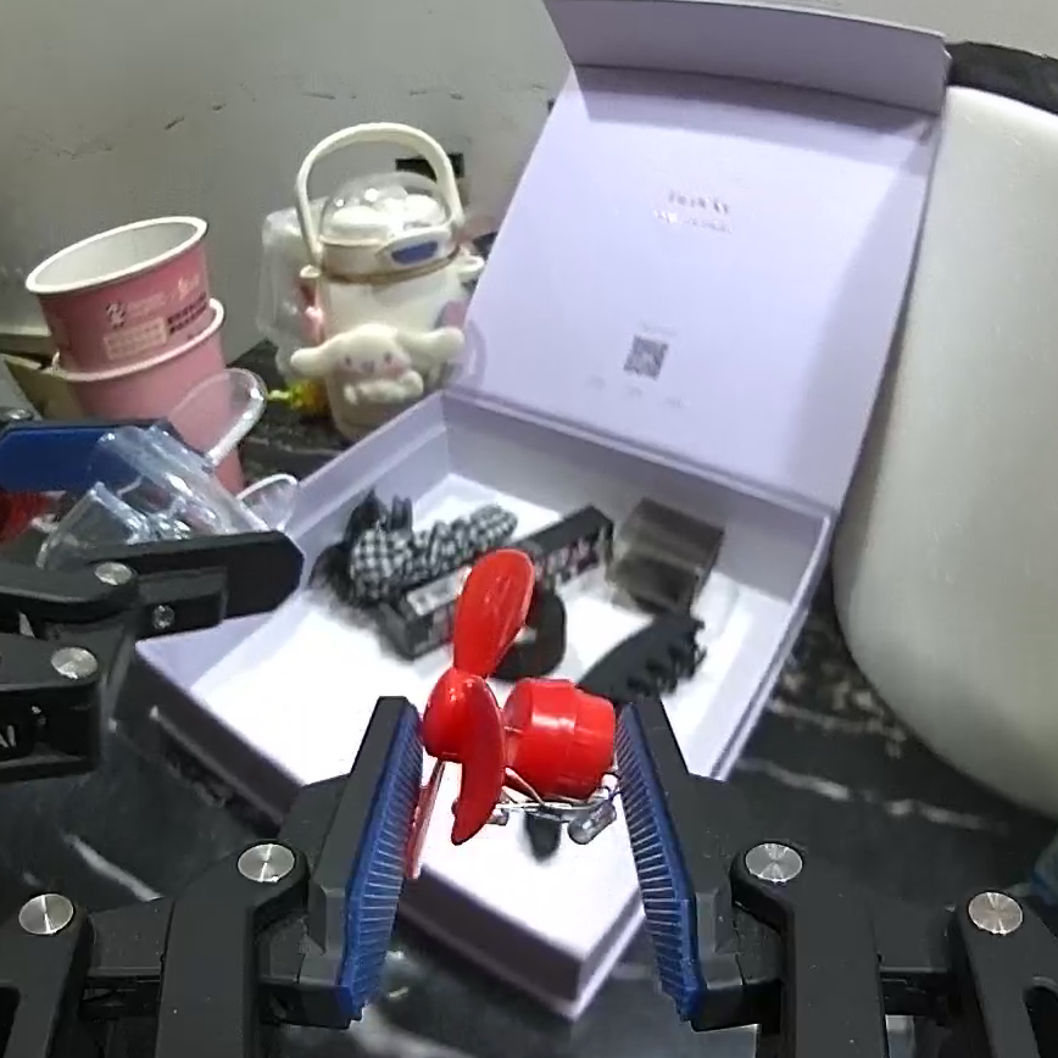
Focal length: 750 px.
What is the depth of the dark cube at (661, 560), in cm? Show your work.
Physical span ≈ 4.7 cm
Endpoints: (612, 541), (707, 579)
Span in the image = sqrt((707 - 612)^2 + (579 - 541)^2) = 102 px
Distance from the camera = focal length * physical span / span in the image = 750 * 4.7 / 102 = 34.6 cm
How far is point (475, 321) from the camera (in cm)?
40.5
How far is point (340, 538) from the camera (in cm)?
37.5
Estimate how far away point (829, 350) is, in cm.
32.0
